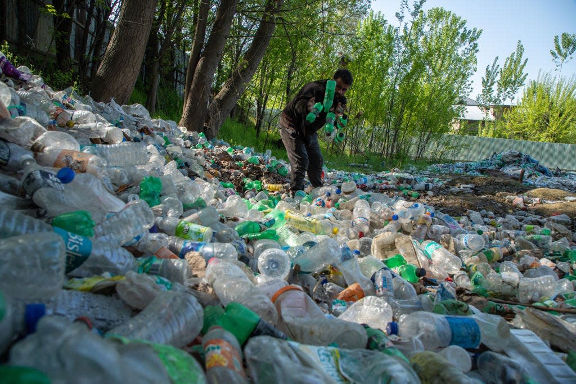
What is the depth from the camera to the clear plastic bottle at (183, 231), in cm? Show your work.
Opposite edges: (155, 222), (212, 237)
Real size across the view ≈ 39.9 cm
Apparent size = sqrt((212 - 155)^2 + (237 - 222)^2) = 59 px
Focal length ≈ 370 px
Depth = focal length * real size / apparent size = 370 * 39.9 / 59 = 250.2 cm
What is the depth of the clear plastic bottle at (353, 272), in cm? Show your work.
Opposite edges: (342, 243), (372, 294)
Real size across the view ≈ 39.1 cm
Apparent size = sqrt((372 - 342)^2 + (294 - 243)^2) = 59 px
Depth = focal length * real size / apparent size = 370 * 39.1 / 59 = 245.2 cm
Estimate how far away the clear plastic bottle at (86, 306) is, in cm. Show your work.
Opposite edges: (54, 296), (128, 319)
Real size across the view ≈ 26.6 cm
Apparent size = sqrt((128 - 54)^2 + (319 - 296)^2) = 77 px
Depth = focal length * real size / apparent size = 370 * 26.6 / 77 = 127.8 cm
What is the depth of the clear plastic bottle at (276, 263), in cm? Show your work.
Opposite edges: (257, 263), (291, 263)
Real size across the view ≈ 20.7 cm
Apparent size = 291 - 257 = 34 px
Depth = focal length * real size / apparent size = 370 * 20.7 / 34 = 225.3 cm
